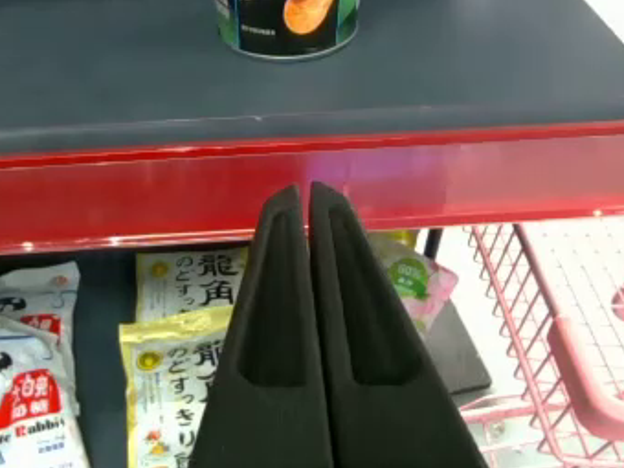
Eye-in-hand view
Out of the spot at pixel (101, 151) and the spot at pixel (89, 37), closest to the camera is the spot at pixel (101, 151).
The spot at pixel (221, 202) and the spot at pixel (101, 151) sit about 5.5 centimetres from each other.
The range from the camera to the spot at pixel (65, 61) is 27.3 centimetres.
